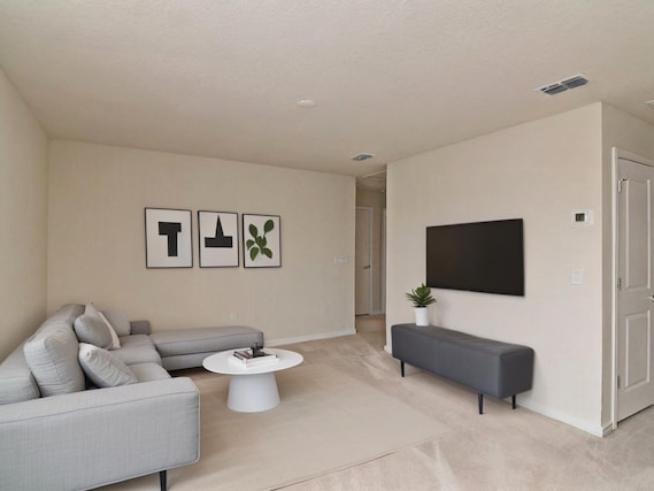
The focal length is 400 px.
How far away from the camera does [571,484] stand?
2336 mm

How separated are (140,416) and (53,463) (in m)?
0.42

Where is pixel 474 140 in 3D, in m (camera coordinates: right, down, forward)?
(1.55, -1.10, 4.14)

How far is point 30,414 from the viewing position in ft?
6.40

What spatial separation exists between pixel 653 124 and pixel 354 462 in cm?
390

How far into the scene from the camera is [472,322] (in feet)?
13.6

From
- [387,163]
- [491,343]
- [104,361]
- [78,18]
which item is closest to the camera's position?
[78,18]

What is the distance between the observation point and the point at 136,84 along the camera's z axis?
9.55 feet

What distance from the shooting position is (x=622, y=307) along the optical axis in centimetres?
321

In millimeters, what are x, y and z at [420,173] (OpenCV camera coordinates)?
(1152, -893, 4864)

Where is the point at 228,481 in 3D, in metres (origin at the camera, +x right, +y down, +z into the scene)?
(-0.59, 1.41, 2.38)

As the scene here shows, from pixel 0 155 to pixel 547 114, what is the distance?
4170 millimetres

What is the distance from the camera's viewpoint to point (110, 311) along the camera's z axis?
4.49 m

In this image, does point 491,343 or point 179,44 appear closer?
point 179,44

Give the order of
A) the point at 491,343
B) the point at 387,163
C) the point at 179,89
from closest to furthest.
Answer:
1. the point at 179,89
2. the point at 491,343
3. the point at 387,163

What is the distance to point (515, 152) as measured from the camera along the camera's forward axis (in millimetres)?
3720

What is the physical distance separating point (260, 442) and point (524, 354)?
2.32 metres

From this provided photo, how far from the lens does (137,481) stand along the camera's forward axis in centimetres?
240

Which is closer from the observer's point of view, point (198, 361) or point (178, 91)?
point (178, 91)

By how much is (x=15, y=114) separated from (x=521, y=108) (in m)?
3.98

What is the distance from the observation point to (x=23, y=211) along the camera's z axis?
331 cm

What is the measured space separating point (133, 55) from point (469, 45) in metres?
2.04

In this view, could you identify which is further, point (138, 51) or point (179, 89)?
point (179, 89)
